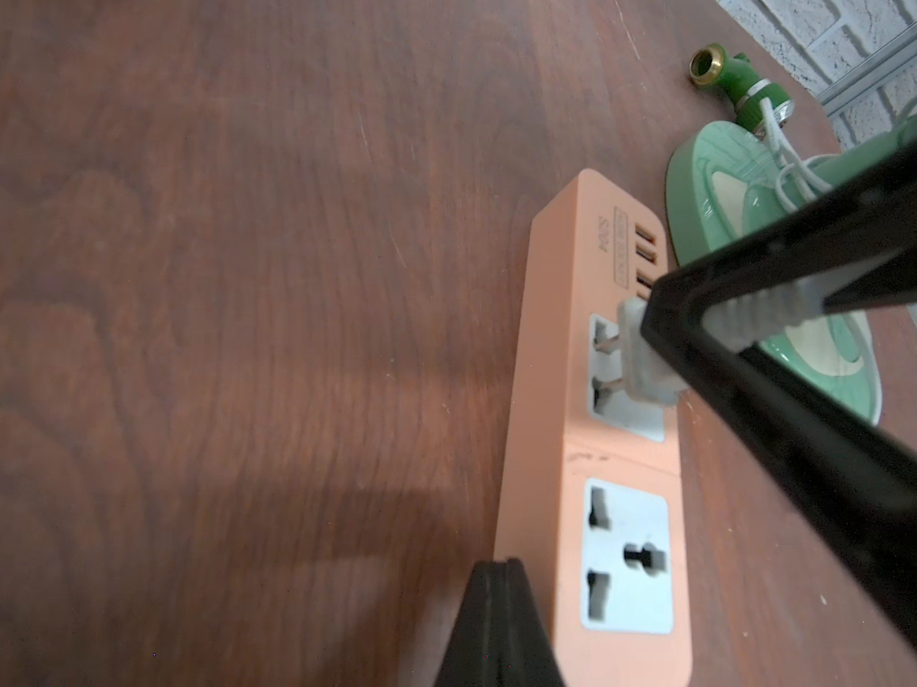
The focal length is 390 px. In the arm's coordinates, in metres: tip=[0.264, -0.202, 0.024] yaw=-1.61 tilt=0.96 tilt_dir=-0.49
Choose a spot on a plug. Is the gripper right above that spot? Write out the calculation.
Plug: pixel (637, 356)
Going straight down, the gripper lands at: (470, 560)
Error right in the image ≈ 0.029 m
Error up in the image ≈ 0.051 m
Image right, in the arm's axes = (cos(yaw), sin(yaw)) = (cos(-1.61), sin(-1.61)) = (-0.039, -0.999)
Image up, in the arm's axes = (-sin(yaw), cos(yaw)) = (0.999, -0.039)
Move = error right * image right + error up * image up = 0.029 * (-0.039, -0.999) + 0.051 * (0.999, -0.039) = (0.050, -0.031) m
New position = tip + move = (0.264, -0.202) + (0.050, -0.031) = (0.314, -0.233) m
Distance to move = sqrt(0.050^2 + (-0.031)^2) = 0.059 m
Lined up (within 0.02 m)? 0.059 >= 0.02, so no
